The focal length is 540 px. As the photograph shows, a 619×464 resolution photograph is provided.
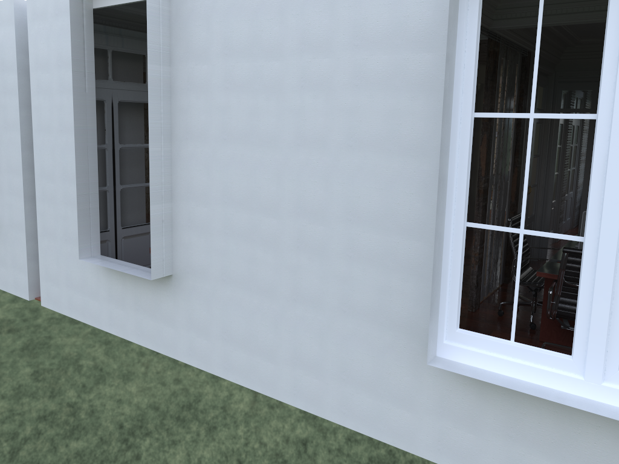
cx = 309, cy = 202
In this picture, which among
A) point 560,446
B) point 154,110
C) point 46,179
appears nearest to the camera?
point 560,446

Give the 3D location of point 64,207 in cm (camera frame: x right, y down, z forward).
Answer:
(-229, 5, 499)

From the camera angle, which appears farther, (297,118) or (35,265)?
(35,265)

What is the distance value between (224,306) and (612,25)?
2.94m

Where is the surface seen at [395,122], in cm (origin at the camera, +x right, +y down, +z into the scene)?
(48, -44, 298)

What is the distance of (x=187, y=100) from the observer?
3910 millimetres

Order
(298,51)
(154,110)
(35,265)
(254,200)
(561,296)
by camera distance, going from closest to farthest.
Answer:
(298,51), (254,200), (154,110), (561,296), (35,265)

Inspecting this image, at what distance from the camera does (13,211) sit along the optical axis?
555 centimetres

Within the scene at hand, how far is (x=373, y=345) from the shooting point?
10.6 ft

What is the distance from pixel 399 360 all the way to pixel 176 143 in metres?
2.24

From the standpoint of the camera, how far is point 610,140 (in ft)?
7.47

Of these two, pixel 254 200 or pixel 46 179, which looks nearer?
pixel 254 200

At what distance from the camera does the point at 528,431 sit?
2741 mm

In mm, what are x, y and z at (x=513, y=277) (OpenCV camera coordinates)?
(1984, 729, 5204)

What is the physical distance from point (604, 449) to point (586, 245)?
1008 mm

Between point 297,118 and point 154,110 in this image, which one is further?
point 154,110

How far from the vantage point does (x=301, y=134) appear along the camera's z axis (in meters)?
3.36

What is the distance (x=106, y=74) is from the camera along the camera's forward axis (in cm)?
576

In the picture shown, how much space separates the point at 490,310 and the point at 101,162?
4.44 metres

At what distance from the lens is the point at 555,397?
2433 mm

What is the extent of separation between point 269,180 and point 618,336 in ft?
7.02

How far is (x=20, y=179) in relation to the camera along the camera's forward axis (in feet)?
17.7

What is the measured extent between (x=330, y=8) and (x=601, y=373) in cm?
237
